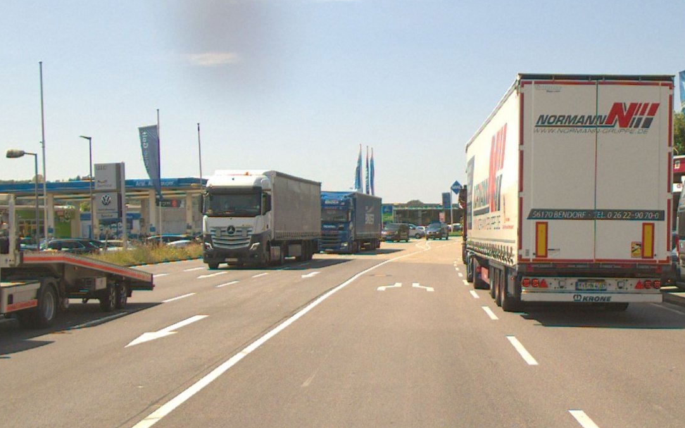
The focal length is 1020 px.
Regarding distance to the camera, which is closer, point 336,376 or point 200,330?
point 336,376

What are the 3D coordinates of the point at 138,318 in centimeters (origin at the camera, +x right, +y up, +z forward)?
(-365, -179, 1858)

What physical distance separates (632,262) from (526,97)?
9.91 feet

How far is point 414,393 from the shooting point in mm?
9844

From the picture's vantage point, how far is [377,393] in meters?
9.77

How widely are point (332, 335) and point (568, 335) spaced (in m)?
3.56

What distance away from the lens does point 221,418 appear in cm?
832

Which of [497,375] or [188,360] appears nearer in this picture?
[497,375]

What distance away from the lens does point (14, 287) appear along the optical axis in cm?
1562

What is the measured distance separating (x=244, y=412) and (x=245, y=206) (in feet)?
116

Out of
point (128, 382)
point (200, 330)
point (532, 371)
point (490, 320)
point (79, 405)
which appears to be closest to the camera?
point (79, 405)

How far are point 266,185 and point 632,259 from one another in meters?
27.6

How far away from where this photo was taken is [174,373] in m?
11.0

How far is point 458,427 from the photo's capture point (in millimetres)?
8098

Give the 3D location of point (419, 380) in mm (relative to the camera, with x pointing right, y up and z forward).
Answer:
(797, -1642, 10565)

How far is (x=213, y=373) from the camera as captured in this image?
35.4 feet

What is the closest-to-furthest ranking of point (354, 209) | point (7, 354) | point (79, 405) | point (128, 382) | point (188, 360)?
point (79, 405) < point (128, 382) < point (188, 360) < point (7, 354) < point (354, 209)

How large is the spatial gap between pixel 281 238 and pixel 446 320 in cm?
2850

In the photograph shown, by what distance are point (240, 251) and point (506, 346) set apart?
28.8 metres

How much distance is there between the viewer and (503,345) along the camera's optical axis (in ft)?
45.3

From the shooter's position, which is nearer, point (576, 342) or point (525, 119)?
point (576, 342)

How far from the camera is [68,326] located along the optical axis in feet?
56.6

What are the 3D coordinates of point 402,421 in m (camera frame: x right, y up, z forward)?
(0.49, -1.62, 8.33)
